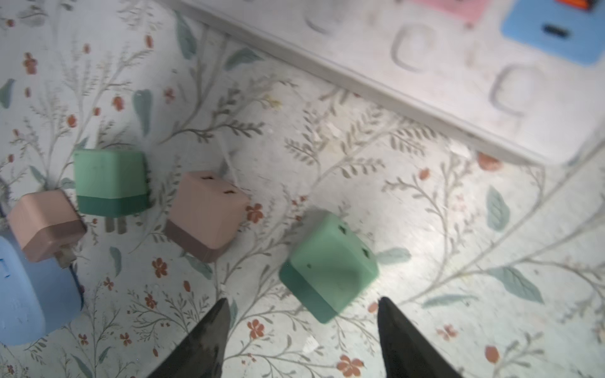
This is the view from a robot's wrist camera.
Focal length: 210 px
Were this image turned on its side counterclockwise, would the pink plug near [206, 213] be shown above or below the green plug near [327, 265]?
below
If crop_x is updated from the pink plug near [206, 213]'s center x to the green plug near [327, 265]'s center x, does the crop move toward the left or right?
right
